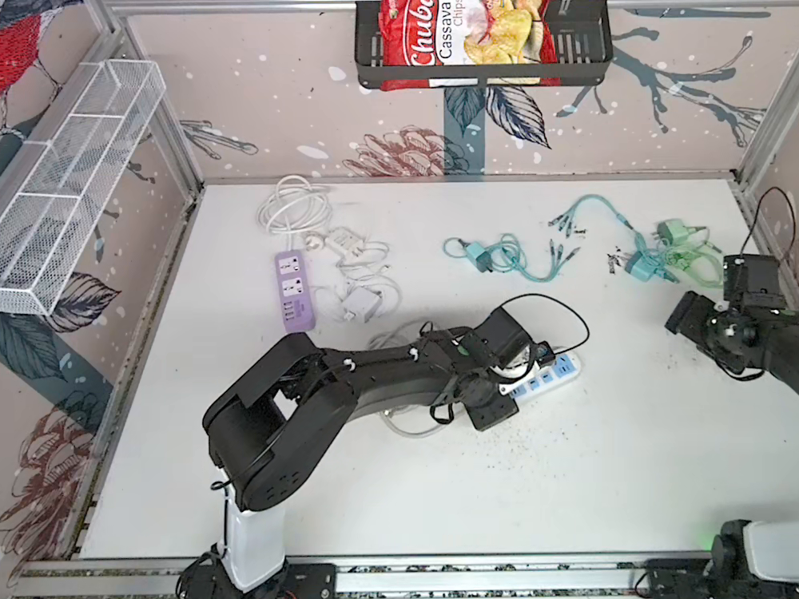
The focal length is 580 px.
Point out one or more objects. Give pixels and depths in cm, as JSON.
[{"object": "red cassava chips bag", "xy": [427, 17], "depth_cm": 90.7}, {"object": "white charger adapter with cable", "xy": [368, 291], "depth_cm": 103.4}, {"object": "teal multi-head charging cable", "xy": [565, 222], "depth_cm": 116.3}, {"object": "white coiled charger cable", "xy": [303, 208], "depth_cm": 118.7}]
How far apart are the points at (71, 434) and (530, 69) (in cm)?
89.6
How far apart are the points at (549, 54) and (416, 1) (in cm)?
22.8
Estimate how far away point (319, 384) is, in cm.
52.4
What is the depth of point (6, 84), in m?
0.78
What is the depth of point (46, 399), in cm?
83.0
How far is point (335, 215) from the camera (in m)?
1.19
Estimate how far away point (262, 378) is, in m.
0.51
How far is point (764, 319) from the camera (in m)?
0.64
